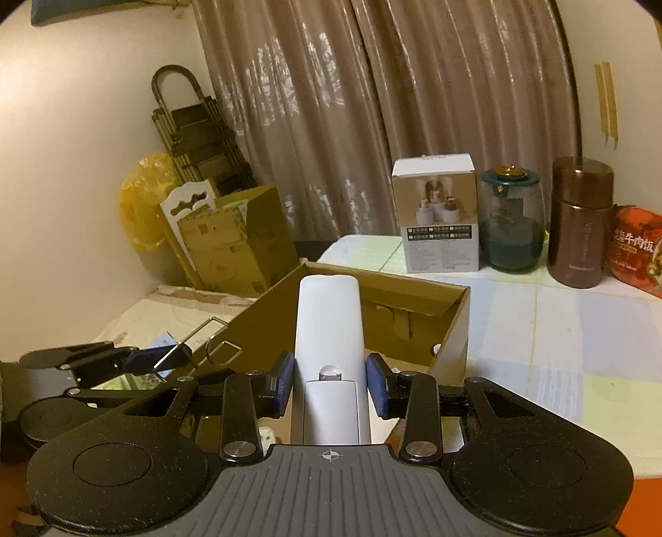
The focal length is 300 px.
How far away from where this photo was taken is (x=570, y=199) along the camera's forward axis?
342 mm

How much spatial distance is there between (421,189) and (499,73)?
38.94 inches

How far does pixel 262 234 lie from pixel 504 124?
3.609ft

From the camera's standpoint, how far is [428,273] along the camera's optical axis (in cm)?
53.1

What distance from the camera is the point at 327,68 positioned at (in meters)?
1.221

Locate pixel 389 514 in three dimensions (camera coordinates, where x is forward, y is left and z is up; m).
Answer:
(0.039, -0.010, -0.037)

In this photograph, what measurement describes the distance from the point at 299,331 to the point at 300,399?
0.041 meters

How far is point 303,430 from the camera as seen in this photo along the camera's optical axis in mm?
117

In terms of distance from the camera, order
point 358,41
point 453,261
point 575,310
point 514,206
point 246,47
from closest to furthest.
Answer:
point 575,310, point 514,206, point 453,261, point 358,41, point 246,47

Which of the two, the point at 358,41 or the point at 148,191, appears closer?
the point at 358,41

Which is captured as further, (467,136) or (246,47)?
(246,47)

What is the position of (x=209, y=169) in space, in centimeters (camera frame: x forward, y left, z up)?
(163.4, 71.1, 68.6)

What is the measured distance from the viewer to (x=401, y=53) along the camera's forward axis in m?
1.026

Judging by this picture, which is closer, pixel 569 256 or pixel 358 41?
pixel 569 256

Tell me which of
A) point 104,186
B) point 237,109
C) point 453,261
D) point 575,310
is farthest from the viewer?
point 237,109

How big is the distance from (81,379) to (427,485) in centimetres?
20.1

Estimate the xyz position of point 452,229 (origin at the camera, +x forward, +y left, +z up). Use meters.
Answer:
(0.468, -0.197, 0.092)

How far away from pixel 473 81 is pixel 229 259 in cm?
125.3

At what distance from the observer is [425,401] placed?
0.257ft

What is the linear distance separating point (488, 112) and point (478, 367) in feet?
3.817

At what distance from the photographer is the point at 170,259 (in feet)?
5.207

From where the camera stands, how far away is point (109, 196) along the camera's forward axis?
122.8 centimetres

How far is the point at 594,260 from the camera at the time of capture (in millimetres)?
351
